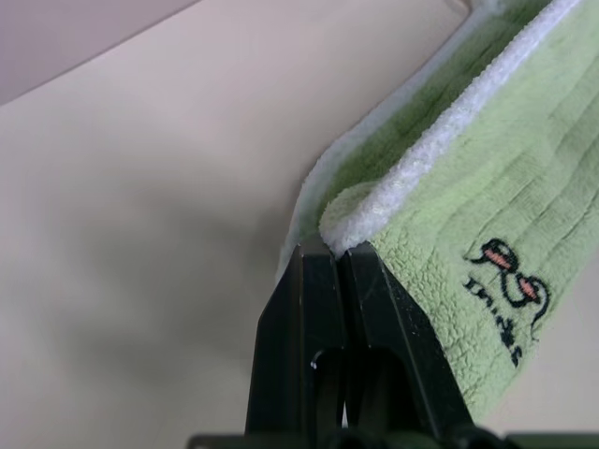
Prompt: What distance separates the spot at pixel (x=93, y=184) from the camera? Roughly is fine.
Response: 16 cm

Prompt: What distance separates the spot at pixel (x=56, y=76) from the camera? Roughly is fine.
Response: 18 cm

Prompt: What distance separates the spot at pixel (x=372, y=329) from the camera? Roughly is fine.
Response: 6 cm

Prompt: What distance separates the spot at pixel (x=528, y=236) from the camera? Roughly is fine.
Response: 13 cm

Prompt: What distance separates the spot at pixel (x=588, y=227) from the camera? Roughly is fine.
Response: 14 cm

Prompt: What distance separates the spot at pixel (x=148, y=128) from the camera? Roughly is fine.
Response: 17 cm

